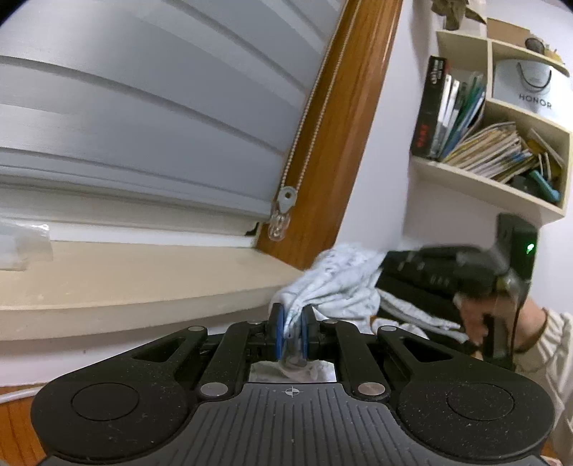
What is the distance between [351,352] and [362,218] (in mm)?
529

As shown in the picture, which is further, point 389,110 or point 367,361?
point 389,110

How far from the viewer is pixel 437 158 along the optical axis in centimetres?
67.1

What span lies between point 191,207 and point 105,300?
181mm

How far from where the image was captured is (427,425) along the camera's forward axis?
0.145 feet

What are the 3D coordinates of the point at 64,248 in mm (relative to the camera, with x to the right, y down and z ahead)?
(-231, 4, 201)

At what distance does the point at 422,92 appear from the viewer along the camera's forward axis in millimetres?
638

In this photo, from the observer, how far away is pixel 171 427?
4.5 cm

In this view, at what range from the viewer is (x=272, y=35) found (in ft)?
0.959

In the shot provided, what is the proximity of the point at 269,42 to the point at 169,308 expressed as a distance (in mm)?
356

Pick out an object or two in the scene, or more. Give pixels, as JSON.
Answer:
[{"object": "window sill", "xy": [125, 280]}]

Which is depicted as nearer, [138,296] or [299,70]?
[138,296]

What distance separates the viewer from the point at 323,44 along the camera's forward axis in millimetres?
368

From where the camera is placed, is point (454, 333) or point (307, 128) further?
point (454, 333)

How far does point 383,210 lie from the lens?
672mm

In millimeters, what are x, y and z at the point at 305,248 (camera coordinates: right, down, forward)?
(23, 6, 426)

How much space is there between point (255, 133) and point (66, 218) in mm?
268

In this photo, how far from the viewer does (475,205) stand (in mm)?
778
